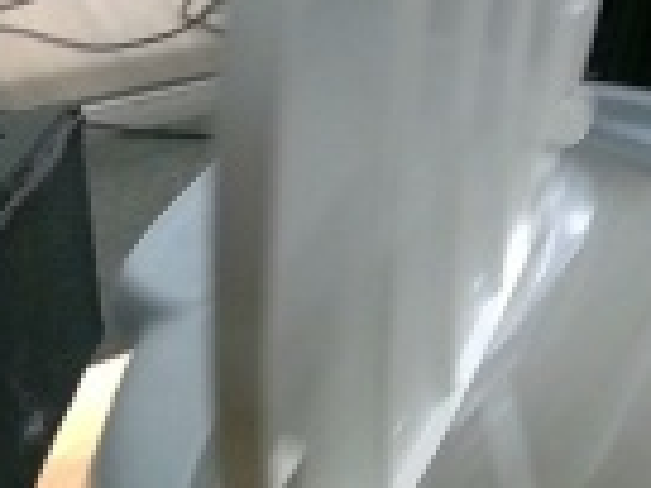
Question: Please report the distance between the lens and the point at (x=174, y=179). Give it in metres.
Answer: 1.72

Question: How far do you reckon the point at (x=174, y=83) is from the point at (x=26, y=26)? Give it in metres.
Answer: 0.37

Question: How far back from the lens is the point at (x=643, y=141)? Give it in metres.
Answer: 0.24

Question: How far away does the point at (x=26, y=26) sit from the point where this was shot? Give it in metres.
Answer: 2.10

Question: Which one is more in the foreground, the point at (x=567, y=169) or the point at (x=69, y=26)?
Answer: point at (x=567, y=169)

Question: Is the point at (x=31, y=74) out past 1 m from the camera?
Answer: yep

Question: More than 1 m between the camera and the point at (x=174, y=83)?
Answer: yep

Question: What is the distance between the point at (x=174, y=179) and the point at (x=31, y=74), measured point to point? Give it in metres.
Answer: 0.44

